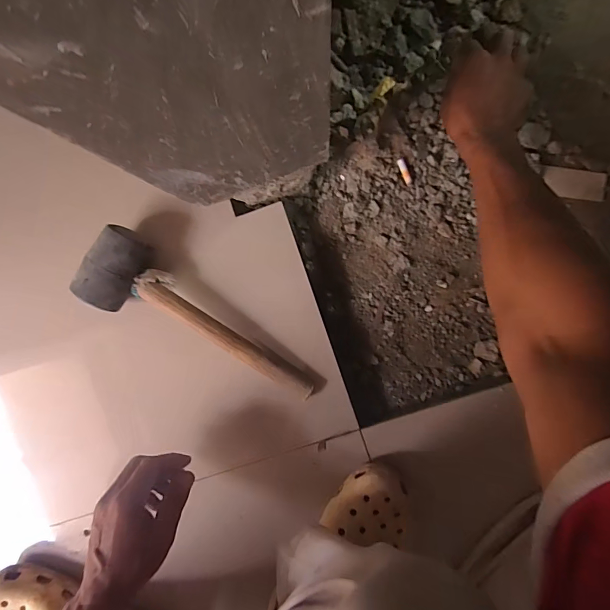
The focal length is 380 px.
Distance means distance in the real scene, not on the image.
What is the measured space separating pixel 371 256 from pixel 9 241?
64.9 cm

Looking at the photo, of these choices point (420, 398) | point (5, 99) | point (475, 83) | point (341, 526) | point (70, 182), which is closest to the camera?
point (5, 99)

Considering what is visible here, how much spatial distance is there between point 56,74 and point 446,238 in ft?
1.46

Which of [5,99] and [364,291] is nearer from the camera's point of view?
[5,99]

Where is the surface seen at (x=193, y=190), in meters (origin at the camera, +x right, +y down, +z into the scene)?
(-0.088, -0.091, 0.302)

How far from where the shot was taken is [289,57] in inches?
6.87

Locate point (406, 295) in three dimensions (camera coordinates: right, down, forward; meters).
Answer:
(0.132, -0.012, 0.496)

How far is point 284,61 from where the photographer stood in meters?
0.17

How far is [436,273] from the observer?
49.0 centimetres

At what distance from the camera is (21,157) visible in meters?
0.65

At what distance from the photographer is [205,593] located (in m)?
0.51

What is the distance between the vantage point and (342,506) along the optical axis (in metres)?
0.45

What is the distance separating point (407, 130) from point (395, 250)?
15.2 centimetres

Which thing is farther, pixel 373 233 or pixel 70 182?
pixel 70 182

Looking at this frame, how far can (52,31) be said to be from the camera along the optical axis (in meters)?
0.12

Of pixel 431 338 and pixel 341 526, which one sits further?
pixel 431 338

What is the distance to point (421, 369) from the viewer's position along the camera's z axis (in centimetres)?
50.6

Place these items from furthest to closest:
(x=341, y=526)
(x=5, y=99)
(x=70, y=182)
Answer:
(x=70, y=182), (x=341, y=526), (x=5, y=99)

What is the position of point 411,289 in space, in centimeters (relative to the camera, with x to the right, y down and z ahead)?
(13.9, -2.1, 49.5)

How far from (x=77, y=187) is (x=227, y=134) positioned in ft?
2.18

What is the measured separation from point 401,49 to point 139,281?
1.397ft

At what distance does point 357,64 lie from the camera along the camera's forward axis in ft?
1.58

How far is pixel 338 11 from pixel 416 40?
0.10 m
